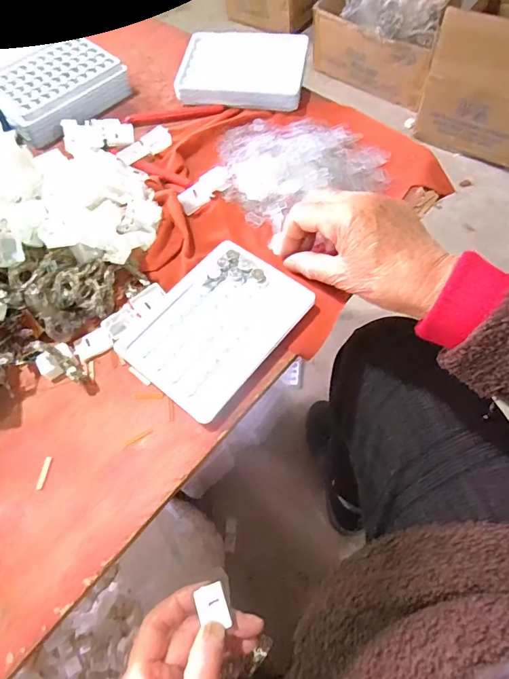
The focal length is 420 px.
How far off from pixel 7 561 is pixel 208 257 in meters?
0.255

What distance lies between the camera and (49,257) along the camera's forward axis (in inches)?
13.03

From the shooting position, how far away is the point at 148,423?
303 millimetres

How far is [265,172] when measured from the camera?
399mm

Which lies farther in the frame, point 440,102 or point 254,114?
point 440,102

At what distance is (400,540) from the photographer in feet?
1.164

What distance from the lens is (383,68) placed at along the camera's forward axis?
1209 mm

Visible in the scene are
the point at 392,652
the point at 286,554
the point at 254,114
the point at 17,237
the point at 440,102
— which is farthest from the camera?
the point at 440,102

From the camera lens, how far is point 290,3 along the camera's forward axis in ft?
4.557

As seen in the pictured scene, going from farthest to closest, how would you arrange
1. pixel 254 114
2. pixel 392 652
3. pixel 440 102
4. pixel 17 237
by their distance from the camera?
pixel 440 102 > pixel 254 114 > pixel 17 237 > pixel 392 652

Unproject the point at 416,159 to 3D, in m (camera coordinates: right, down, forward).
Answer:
(0.158, -0.176, 0.414)

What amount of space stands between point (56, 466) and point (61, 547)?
51 mm

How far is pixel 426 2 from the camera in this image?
47.85 inches

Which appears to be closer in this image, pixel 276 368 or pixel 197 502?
pixel 276 368

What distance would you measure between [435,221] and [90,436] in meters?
0.999

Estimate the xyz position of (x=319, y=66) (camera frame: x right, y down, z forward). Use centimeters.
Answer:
(20.1, -84.5, 131.1)

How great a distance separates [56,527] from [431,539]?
0.931 feet

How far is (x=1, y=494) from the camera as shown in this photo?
0.942ft

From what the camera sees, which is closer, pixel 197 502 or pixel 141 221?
pixel 141 221

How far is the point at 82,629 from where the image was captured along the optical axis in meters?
0.637

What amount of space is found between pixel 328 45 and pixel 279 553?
1.361 meters

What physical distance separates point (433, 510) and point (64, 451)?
298 millimetres

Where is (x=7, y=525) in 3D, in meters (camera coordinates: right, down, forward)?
(-0.163, 0.123, 0.279)
